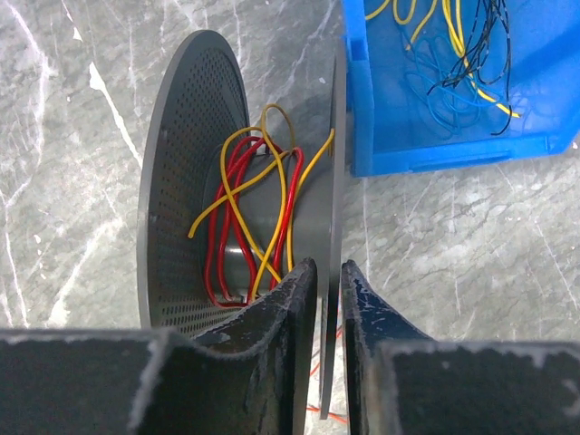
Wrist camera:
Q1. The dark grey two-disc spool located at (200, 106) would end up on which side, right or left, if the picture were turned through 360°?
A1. left

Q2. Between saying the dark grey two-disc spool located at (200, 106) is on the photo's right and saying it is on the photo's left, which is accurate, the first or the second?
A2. the second

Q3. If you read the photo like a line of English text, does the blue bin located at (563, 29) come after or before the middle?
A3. after

